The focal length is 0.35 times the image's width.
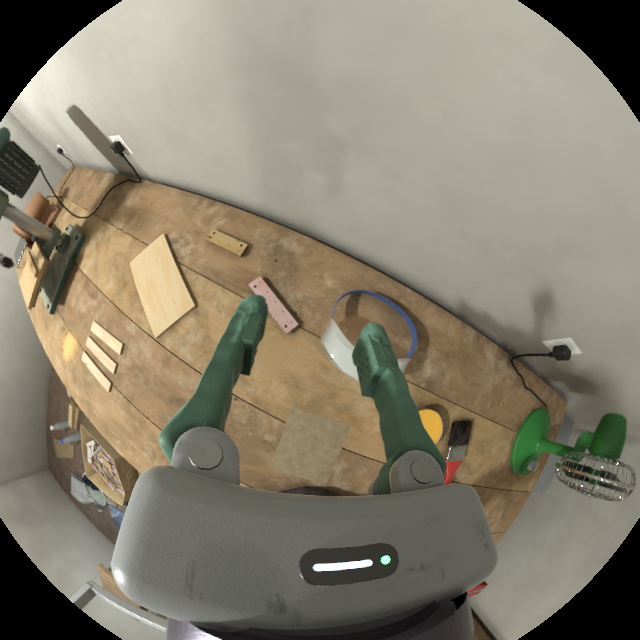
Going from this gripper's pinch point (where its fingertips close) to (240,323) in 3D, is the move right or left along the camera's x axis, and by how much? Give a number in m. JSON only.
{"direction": "left", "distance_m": 0.033}

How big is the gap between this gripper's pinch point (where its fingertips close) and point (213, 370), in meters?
0.071

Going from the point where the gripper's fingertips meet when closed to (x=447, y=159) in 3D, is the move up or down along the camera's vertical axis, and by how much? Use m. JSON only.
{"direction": "up", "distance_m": 0.163}

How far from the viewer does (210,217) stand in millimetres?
439

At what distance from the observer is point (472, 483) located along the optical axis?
372 millimetres

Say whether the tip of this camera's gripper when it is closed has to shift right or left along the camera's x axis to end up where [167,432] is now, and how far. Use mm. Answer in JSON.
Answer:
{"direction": "left", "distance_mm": 38}

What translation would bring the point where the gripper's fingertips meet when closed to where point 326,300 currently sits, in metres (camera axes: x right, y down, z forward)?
(0.017, -0.043, 0.287)

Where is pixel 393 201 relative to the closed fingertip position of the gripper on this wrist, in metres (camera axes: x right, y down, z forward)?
(0.100, -0.161, 0.120)

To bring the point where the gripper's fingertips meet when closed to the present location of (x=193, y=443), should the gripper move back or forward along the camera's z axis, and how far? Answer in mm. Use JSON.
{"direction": "back", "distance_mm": 89}

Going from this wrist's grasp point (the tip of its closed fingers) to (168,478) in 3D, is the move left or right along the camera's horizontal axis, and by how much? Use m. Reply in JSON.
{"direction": "left", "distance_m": 0.024}

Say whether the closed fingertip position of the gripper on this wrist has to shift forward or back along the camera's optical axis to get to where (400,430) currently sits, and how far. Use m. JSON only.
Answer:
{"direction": "back", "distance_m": 0.059}

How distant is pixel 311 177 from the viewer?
28.1 centimetres

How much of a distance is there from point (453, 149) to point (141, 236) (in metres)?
0.650

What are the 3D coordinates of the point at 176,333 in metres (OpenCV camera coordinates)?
(-0.293, 0.028, 0.398)

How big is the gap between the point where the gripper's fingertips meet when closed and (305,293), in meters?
0.293

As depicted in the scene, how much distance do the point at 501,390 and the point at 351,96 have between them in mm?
628

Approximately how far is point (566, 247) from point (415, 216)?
20.4 centimetres

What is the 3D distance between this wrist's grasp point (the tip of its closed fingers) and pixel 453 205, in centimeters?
22.2

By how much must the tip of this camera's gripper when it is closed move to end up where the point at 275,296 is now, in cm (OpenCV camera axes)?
(-7.7, -5.0, 27.2)

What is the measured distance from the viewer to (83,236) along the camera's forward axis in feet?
1.323
